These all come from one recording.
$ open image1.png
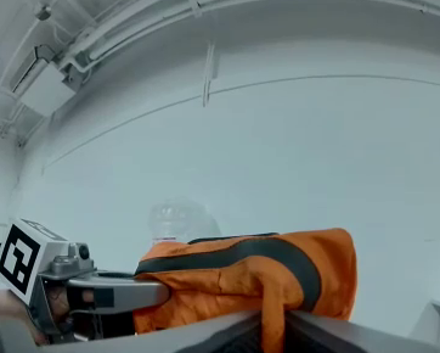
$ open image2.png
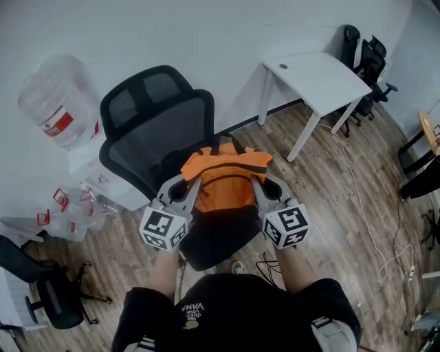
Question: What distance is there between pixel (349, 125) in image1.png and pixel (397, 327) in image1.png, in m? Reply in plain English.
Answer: Around 1.16m, point to point.

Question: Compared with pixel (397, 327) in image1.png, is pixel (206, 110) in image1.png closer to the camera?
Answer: No.

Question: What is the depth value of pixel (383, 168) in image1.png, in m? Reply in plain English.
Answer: 0.74m from the camera.

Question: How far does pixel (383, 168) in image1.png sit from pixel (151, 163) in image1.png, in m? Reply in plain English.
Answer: Approximately 1.45m.

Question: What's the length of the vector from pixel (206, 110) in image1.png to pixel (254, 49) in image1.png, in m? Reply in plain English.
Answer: It's about 0.67m.

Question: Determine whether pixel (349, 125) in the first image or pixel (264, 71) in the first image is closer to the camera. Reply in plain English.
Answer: It looks like pixel (349, 125) in the first image is nearer.

